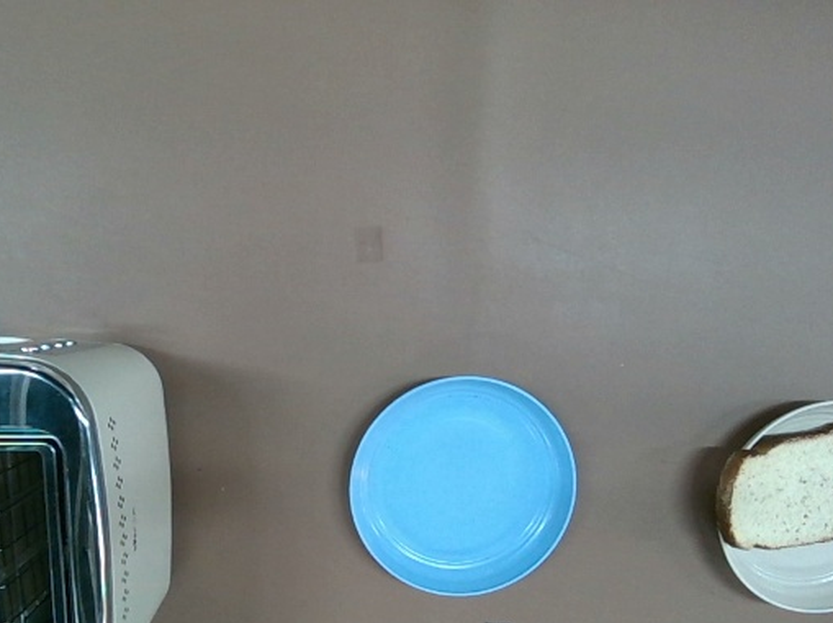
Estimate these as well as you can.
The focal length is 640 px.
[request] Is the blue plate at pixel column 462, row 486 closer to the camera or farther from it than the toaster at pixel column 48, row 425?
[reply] farther
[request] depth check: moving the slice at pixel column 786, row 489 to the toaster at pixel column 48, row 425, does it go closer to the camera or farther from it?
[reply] closer
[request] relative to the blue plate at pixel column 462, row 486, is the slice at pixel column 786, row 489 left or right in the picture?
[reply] right
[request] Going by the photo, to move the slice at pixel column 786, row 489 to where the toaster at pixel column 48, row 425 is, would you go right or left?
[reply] left
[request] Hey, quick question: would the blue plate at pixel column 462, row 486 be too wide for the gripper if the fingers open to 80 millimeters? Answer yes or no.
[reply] yes
